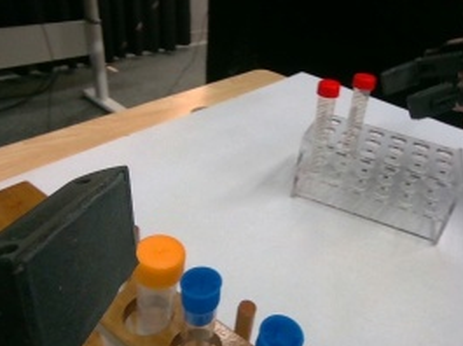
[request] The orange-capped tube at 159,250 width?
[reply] 1.6 cm
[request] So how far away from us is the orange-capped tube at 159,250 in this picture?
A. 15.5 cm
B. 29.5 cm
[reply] A
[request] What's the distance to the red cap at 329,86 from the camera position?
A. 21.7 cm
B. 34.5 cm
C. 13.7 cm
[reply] B
